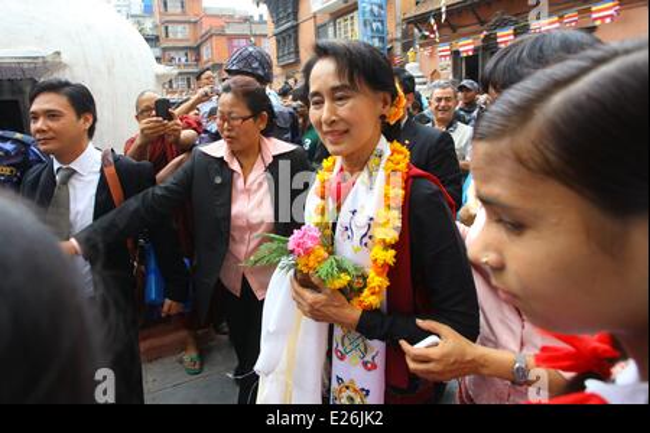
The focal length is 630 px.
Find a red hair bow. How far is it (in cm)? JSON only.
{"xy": [579, 354], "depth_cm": 77.3}
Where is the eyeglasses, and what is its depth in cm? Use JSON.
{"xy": [231, 119], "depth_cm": 171.3}
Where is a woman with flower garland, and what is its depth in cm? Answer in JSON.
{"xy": [371, 240], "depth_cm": 120.8}
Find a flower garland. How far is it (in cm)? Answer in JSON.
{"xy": [379, 228], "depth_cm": 117.6}
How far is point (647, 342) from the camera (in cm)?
66.3
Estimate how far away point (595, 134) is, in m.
0.626
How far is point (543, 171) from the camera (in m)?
0.667
